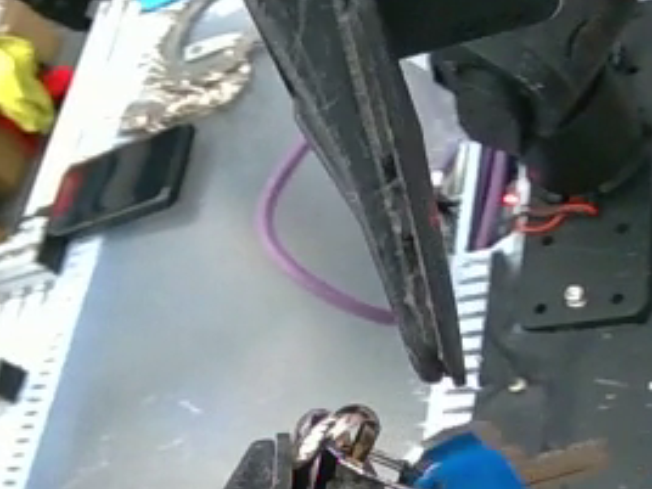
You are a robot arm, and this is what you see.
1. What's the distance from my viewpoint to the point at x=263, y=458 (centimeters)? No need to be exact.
13 centimeters
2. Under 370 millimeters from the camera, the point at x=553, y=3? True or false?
True
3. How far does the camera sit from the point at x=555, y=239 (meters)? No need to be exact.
0.50 meters
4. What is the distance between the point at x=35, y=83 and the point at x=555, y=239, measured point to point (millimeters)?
2209 millimeters
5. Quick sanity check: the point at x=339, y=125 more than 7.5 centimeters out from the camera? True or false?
True
